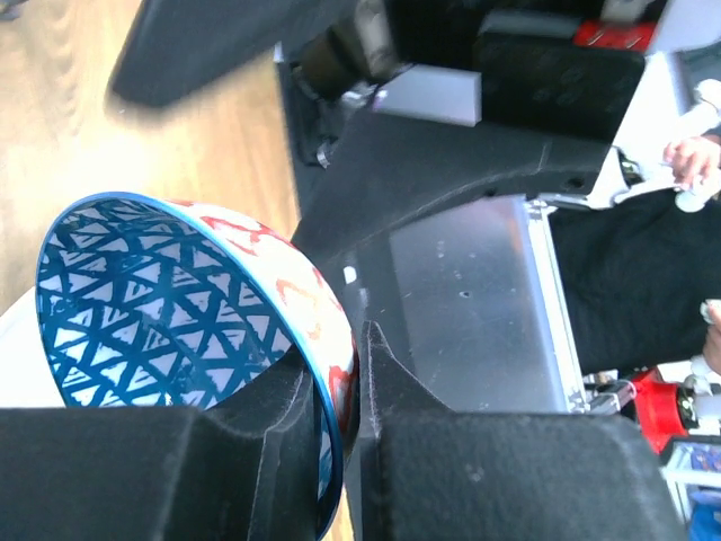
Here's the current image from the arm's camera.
I'd like the distance from the camera to the point at x=303, y=222. (Unit: mm) Return JSON. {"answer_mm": 173}
In terms of distance from the camera, does the point at x=344, y=265 exceed the point at x=403, y=390? Return JSON. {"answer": true}
the point at x=418, y=153 further than 320mm from cam
Return JSON. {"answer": false}
If you stretched a string from the point at x=10, y=286 straight to the point at x=303, y=222, how long would it be? (Unit: mm) Return JSON. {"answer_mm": 217}
How far is the point at x=497, y=285 from where the picture was taken? (Unit: mm) Return JSON. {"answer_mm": 676}
Which sits closer to the camera, the point at x=145, y=307 or the point at x=10, y=286, in this frame? Return JSON. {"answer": "point at x=145, y=307"}
What distance is there between the point at x=403, y=390 and the point at x=344, y=265? (Unit: mm) Return JSON. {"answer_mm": 379}
